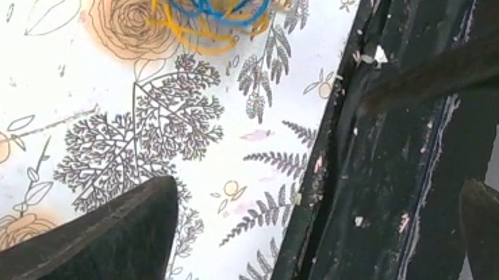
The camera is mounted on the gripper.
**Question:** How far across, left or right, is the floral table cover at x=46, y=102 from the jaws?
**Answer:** Left 110 millimeters.

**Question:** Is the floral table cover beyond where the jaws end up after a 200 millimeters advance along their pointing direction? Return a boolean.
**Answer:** False

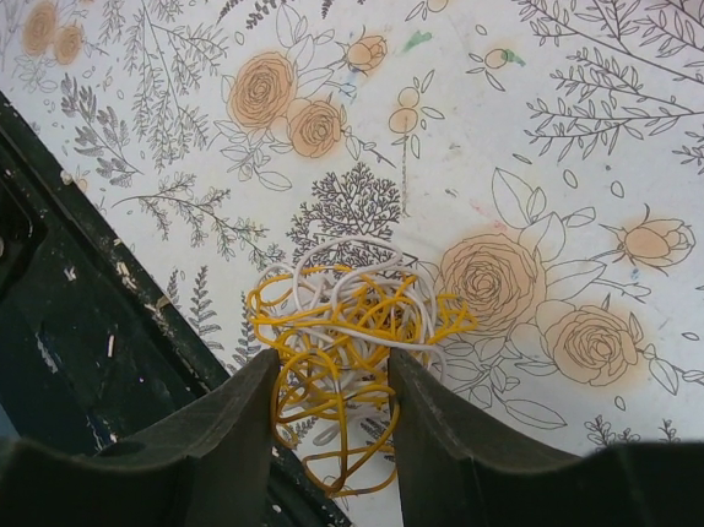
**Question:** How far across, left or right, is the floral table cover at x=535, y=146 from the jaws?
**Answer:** Right 74 millimeters.

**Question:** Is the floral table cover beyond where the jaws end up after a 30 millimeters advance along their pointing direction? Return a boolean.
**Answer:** True

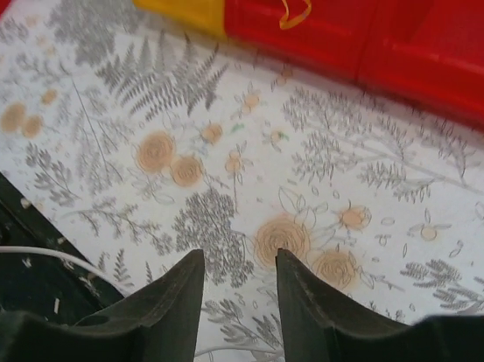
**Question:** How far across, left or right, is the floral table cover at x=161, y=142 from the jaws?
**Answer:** Left 74 millimeters.

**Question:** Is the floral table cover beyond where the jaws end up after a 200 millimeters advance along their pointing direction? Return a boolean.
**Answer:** False

